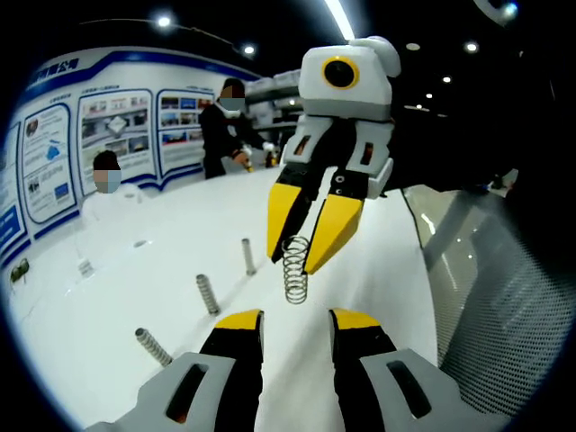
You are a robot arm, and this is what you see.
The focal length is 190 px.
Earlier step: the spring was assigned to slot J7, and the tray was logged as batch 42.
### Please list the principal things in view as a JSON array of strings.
["robotic grippers with yellow fingertips", "coiled spring", "upright posts", "white table", "people", "wall display panels", "ceiling lights", "grey mesh surface"]

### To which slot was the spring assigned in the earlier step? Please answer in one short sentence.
The spring was assigned to slot J7.

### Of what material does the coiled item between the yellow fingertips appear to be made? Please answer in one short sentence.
It appears to be made of metal wire.

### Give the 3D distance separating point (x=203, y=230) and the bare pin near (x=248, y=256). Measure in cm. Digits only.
22.3

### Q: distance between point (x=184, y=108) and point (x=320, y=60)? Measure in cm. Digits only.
260.0

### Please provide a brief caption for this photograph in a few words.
Robotic grippers at a white table

